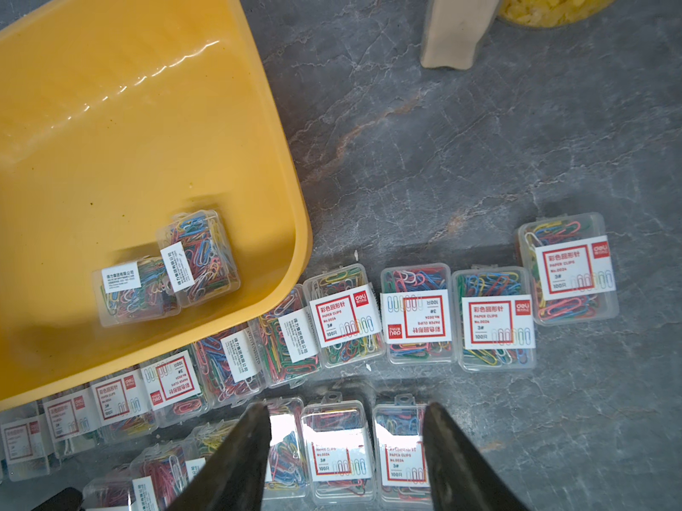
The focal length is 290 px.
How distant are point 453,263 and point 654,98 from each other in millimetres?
184

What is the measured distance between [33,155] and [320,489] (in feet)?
1.32

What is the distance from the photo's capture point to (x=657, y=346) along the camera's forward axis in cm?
20.8

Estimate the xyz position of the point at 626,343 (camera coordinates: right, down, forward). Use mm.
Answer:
(215, 62, 211)

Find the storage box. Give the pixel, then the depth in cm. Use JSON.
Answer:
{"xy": [78, 133], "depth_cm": 28.4}

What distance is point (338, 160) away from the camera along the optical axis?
249 mm

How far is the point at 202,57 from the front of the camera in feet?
0.85

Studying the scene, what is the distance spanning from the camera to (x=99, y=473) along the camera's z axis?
0.29 metres

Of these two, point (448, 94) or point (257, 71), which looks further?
point (448, 94)

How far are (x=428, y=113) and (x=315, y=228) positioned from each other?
13.0 cm

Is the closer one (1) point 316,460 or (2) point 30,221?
(1) point 316,460

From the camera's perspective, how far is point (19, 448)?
0.893 ft

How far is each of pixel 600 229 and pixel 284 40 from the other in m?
0.29

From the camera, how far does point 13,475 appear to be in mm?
277

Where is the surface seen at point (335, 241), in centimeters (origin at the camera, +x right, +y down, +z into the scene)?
(-0.4, -1.2, 24.9)

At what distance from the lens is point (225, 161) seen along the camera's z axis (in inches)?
10.24

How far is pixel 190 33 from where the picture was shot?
248 mm

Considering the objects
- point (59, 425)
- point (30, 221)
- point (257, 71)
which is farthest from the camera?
point (30, 221)
